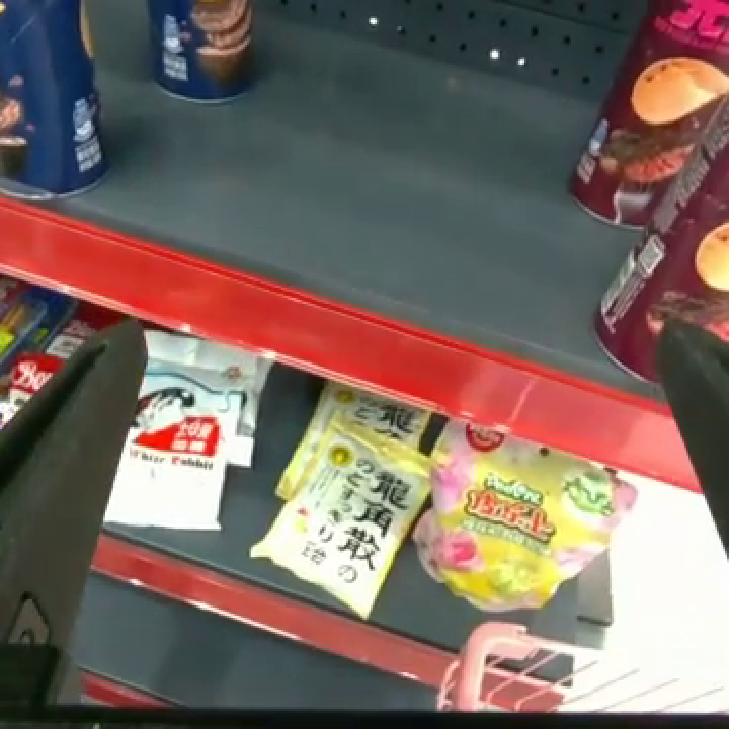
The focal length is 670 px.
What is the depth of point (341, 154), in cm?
41.8
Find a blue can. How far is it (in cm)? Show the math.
Pixel: (197, 43)
Opposite edges: (152, 51), (248, 51)
Size in the image = 248 - 152 = 96 px
True size ~ 5.8 cm
Depth = focal length * true size / size in the image = 670 * 5.8 / 96 = 40.5 cm
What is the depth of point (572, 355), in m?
0.33
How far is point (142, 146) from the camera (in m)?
0.39
